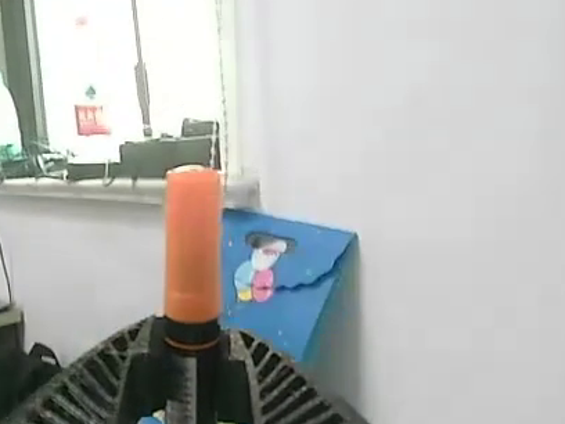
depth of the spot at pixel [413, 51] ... 0.551 meters.
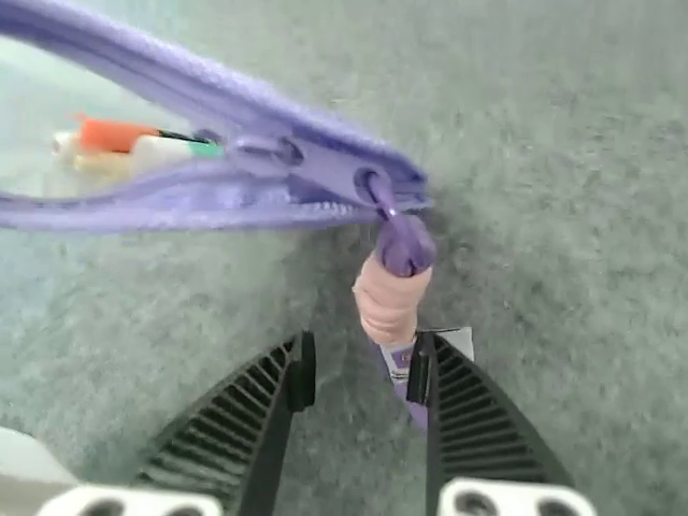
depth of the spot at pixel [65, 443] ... 0.233 meters.
